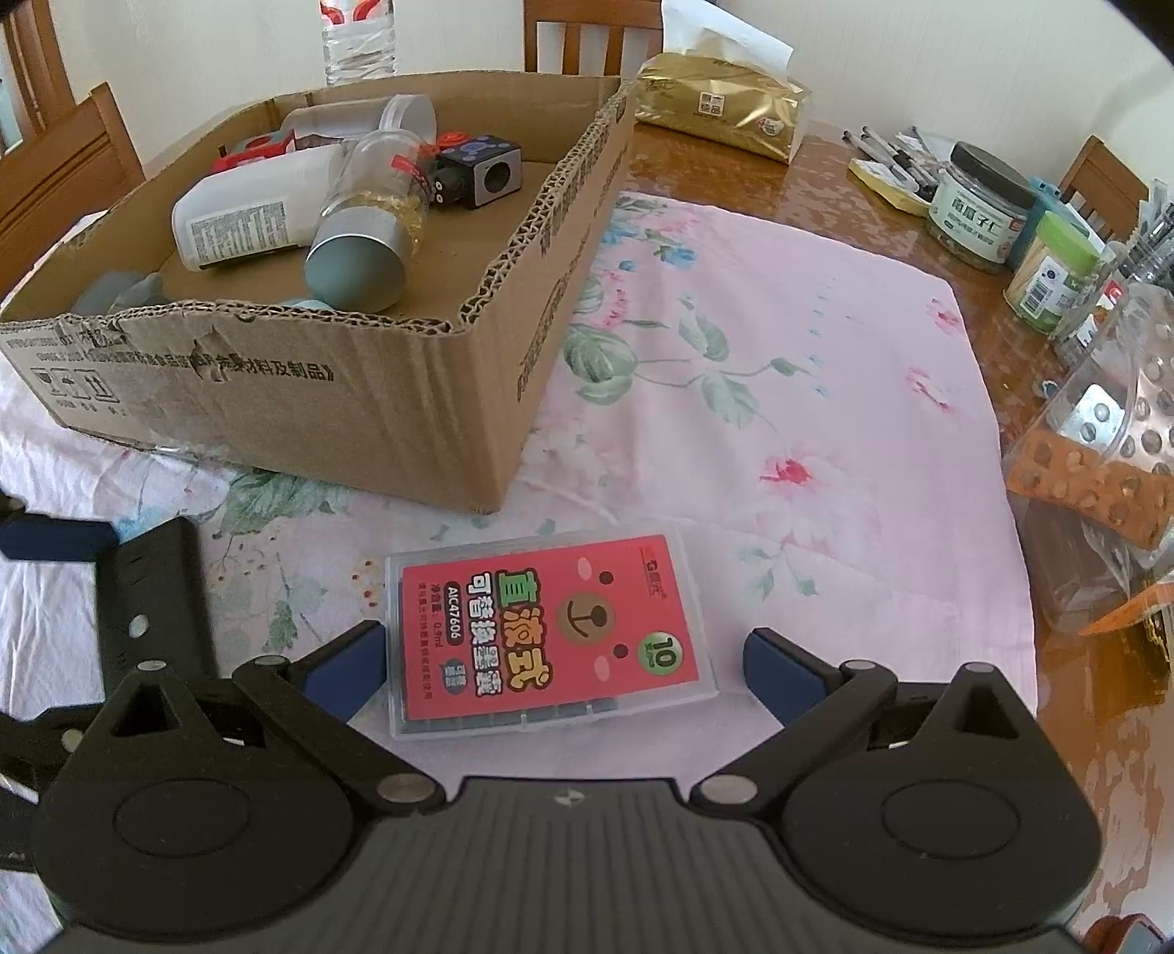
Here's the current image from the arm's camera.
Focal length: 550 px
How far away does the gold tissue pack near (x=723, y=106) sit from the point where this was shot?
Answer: 31.7 cm
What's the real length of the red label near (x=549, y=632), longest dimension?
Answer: 7.7 cm
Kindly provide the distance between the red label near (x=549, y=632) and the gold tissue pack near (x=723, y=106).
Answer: 39.2 cm
